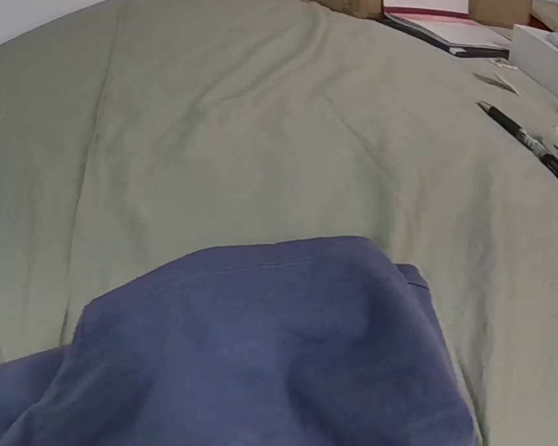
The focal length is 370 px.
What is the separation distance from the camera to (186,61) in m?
0.426

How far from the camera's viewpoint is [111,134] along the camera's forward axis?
0.315m

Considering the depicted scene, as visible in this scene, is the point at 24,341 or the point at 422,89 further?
the point at 422,89

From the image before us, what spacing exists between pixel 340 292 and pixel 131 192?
16.8 cm

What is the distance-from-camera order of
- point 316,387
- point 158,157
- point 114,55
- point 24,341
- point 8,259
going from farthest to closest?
point 114,55, point 158,157, point 8,259, point 24,341, point 316,387

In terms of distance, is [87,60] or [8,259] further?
[87,60]

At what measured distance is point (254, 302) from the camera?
15.9 cm

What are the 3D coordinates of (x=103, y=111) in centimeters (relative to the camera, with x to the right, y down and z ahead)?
(-16.8, -12.3, 35.1)

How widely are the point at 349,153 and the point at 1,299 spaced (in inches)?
10.57

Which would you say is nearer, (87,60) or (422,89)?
(422,89)

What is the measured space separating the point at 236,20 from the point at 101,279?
1.608 feet

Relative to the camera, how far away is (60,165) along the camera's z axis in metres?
0.289

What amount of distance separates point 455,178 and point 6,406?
33.7 centimetres

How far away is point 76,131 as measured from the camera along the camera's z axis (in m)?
0.328

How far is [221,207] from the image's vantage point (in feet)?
0.804

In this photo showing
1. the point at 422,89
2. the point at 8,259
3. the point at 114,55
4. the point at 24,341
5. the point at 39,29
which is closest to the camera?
the point at 24,341

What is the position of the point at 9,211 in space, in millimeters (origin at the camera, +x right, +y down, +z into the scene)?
(-213, -21, 251)

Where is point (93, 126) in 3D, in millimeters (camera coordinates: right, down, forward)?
(-169, -102, 330)

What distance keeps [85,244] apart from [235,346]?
138mm

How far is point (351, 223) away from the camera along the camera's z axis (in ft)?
0.780

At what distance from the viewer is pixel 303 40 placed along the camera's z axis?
46.3cm

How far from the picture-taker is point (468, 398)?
0.535 feet

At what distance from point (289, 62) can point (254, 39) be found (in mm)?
93
